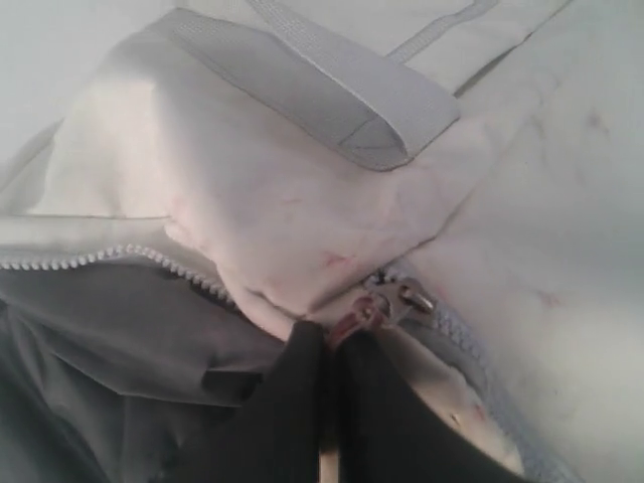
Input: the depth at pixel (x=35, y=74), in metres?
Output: 0.252 metres.
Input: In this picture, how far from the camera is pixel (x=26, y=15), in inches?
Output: 10.2 inches.
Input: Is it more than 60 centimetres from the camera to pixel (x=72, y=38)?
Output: Nope.
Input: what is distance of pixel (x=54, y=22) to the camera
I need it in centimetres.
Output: 26.1 centimetres.
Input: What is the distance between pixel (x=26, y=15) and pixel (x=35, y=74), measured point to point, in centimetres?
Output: 3.5 centimetres.
